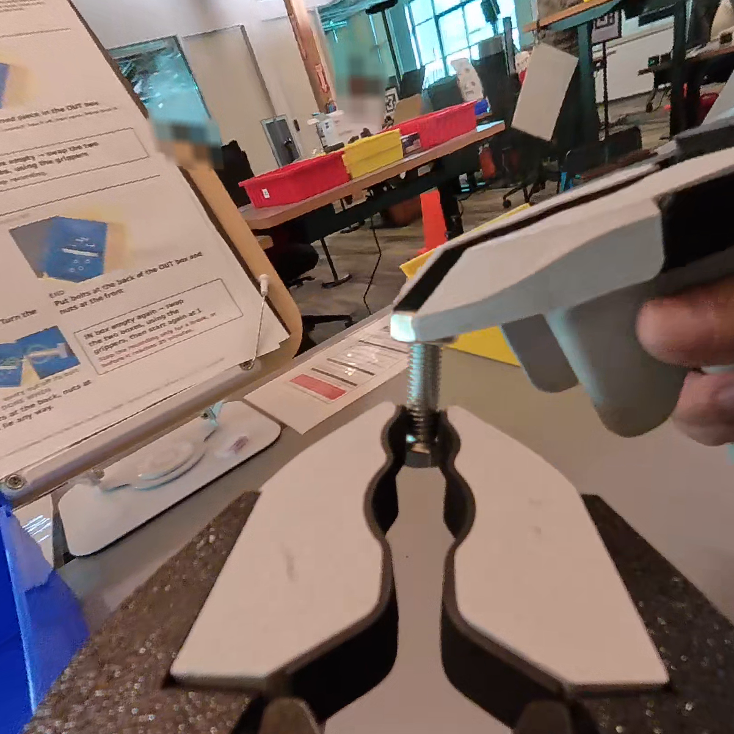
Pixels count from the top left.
Which is at a greater distance from the camera, the surface at x=733, y=484 or the surface at x=340, y=360? surface at x=340, y=360
What's the distance from my viewpoint to the surface at x=520, y=240? Use inches. Number only. 4.4
How much is the distance from the surface at x=309, y=468 to the surface at x=567, y=231? Use inches. Number only. 2.9
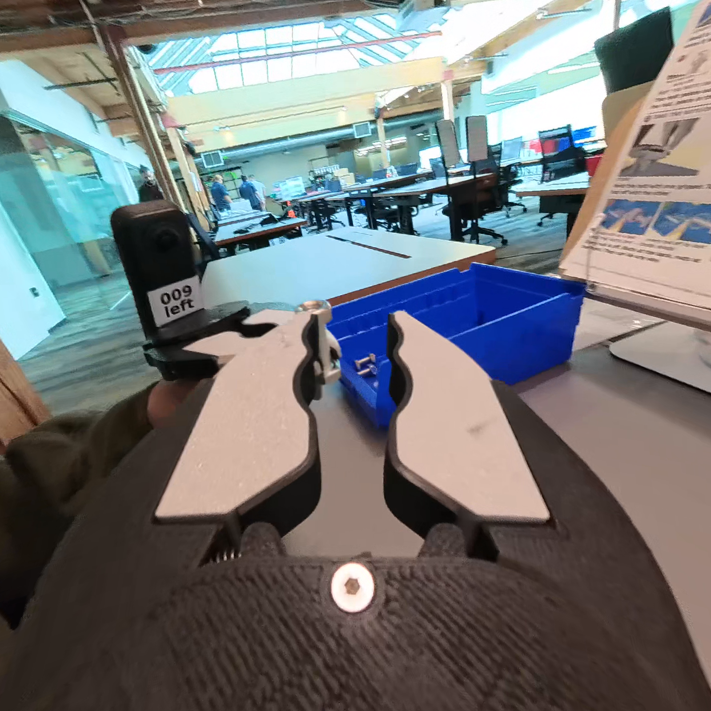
Which is at a greater distance from the camera, the surface at x=187, y=247 or the surface at x=342, y=264? surface at x=342, y=264
What's the distance from my viewpoint to the surface at x=278, y=274? Use inches. Number only. 44.4
How much is the distance from the surface at x=630, y=497 to the surface at x=512, y=379? Use inches. Number only. 6.8
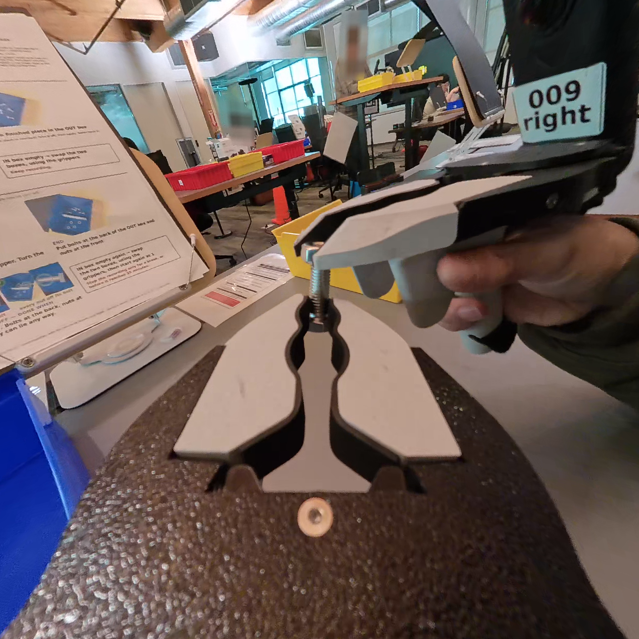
Which is at a greater distance from the camera, the surface at x=90, y=220 or the surface at x=280, y=591? surface at x=90, y=220
What's the distance from my viewpoint to the surface at x=69, y=545? Use inches. Number only. 1.9
How much is the distance from the surface at x=445, y=152 to the surface at x=69, y=545? Use inches. Number only. 65.8
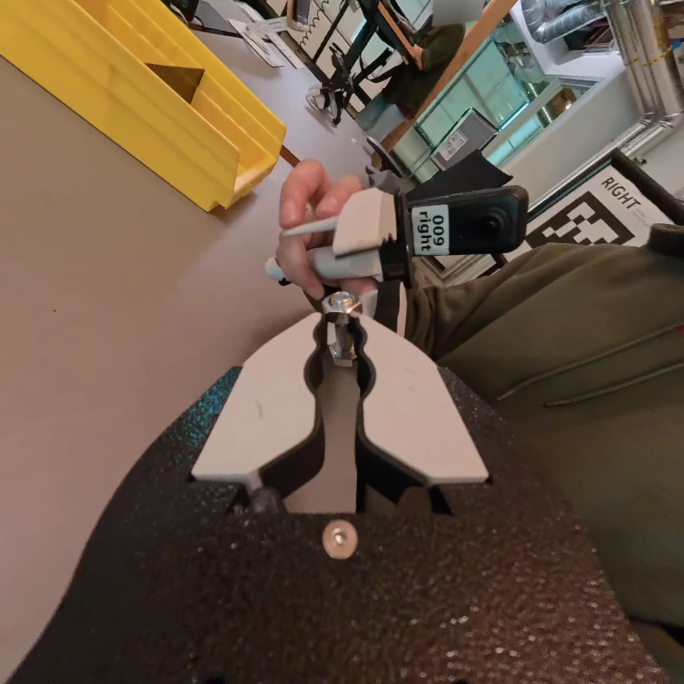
Which is at a greater distance from the camera, the surface at x=571, y=377 or the surface at x=491, y=228? surface at x=571, y=377
What's the distance from my viewpoint to the surface at x=313, y=66? Use inches. Number only. 131.4
How much is the distance from the surface at x=625, y=16 to the surface at x=293, y=1? Use inches. Number only. 131.0
